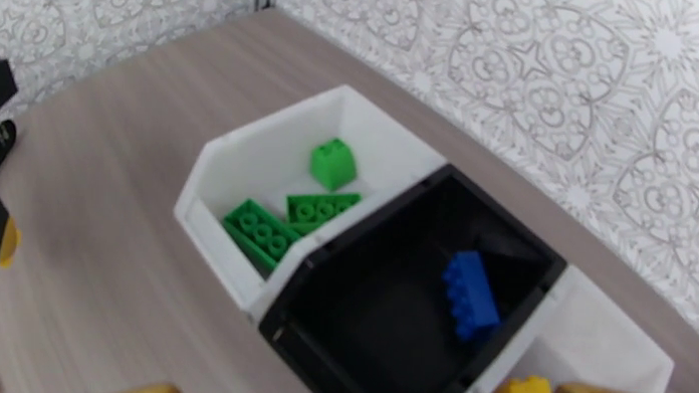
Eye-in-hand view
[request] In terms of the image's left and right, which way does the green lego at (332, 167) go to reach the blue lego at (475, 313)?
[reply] right
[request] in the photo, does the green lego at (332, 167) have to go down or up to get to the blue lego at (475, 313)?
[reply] down
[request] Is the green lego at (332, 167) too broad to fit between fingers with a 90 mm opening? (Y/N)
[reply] N
